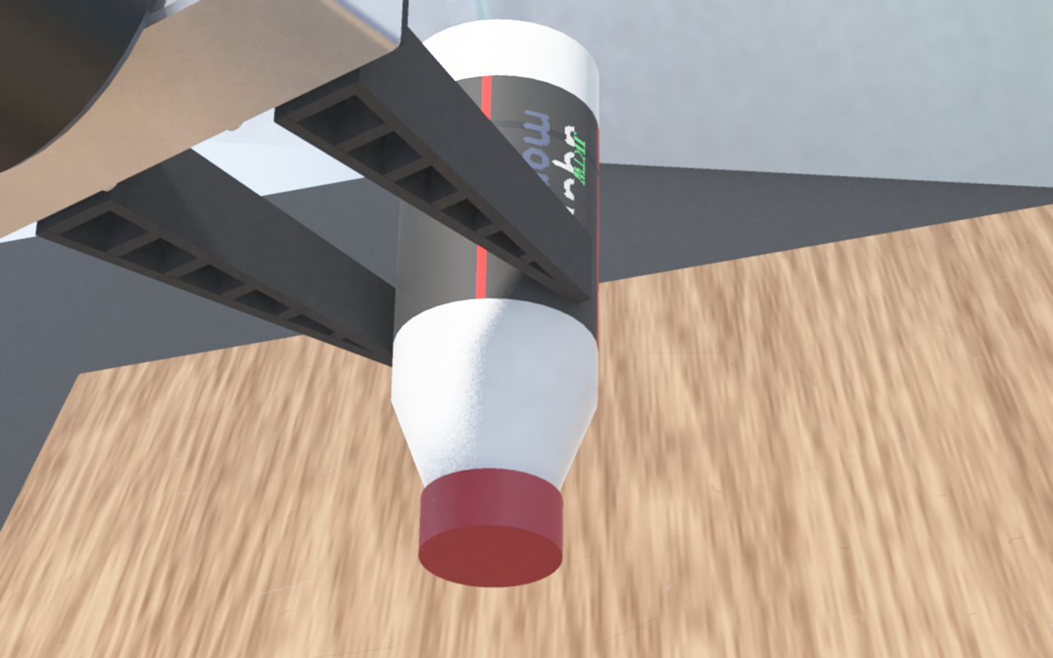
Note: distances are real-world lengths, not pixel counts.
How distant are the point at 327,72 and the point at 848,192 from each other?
12.317 ft

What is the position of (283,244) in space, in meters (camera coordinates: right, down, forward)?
(-0.052, -0.018, 0.588)

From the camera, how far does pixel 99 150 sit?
52.6 centimetres

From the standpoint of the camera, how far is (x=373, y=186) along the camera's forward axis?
4.761 meters

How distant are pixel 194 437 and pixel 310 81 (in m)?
0.759

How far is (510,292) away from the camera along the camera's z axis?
1.905ft

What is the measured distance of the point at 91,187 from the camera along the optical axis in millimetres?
538

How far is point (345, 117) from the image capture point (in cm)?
53.4

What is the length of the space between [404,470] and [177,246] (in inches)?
23.82

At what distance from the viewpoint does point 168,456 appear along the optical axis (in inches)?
48.58

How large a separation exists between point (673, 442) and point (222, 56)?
654 mm

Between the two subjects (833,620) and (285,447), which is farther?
(285,447)

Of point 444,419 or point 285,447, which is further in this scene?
point 285,447

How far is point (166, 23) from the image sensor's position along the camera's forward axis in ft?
1.612

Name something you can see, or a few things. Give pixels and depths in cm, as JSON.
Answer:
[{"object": "bottle", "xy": [498, 326], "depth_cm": 57.6}]

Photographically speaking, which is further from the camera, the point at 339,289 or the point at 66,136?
the point at 339,289

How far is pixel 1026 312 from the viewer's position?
3.934ft

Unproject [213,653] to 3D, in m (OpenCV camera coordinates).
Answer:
(-0.116, 0.120, 1.028)
